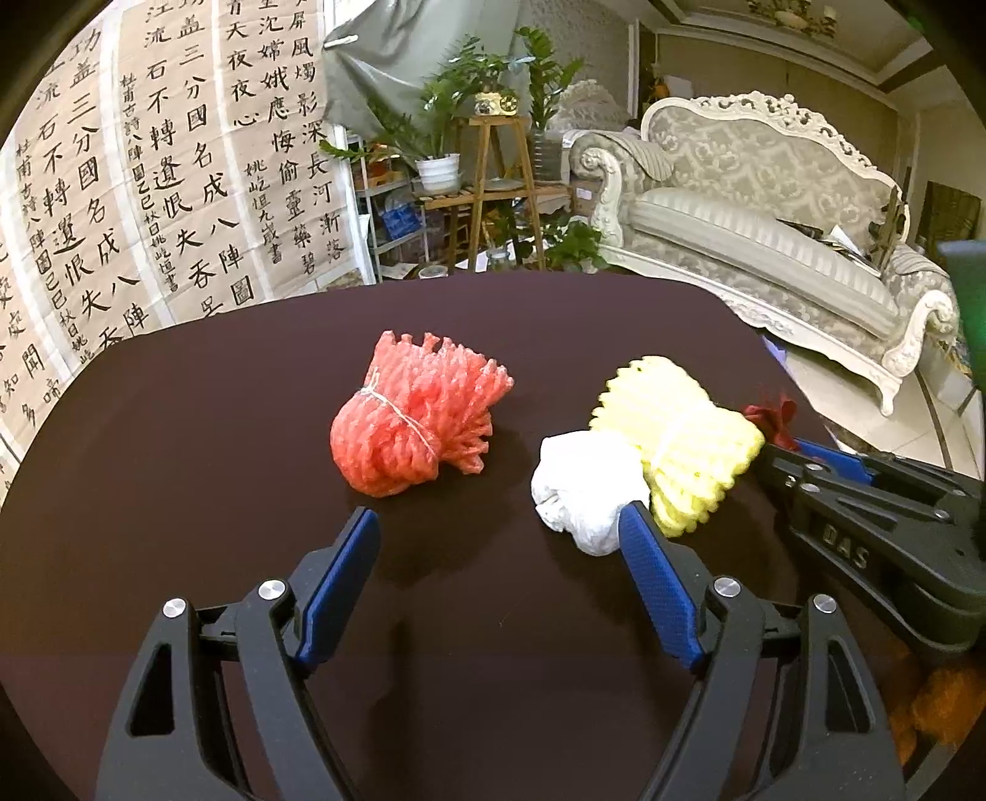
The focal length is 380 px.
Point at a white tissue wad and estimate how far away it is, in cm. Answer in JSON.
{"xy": [590, 474], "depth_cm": 12.2}
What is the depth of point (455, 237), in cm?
138.7
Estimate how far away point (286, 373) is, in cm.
22.4
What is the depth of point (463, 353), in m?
0.15
